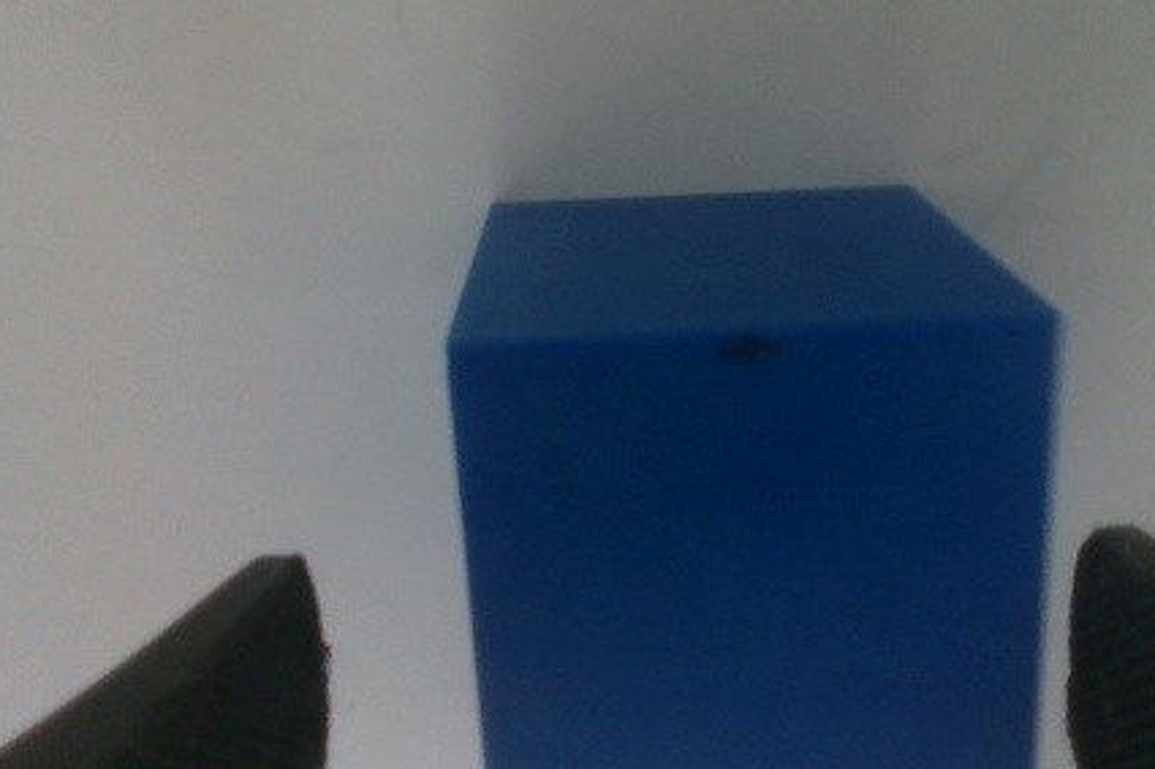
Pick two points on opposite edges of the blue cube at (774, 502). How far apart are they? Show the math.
Real size: about 5.5 cm
Edges: (460, 502), (1047, 502)
Apparent size = 1047 - 460 = 587 px
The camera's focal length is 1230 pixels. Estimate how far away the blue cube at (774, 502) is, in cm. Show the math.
Depth = focal length * real size / apparent size = 1230 * 5.5 / 587 = 11.5 cm
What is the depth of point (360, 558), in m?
0.167
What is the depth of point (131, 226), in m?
0.154
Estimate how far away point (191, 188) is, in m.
0.153
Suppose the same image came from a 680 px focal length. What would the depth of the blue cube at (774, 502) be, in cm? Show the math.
Depth = focal length * real size / apparent size = 680 * 5.5 / 587 = 6.4 cm
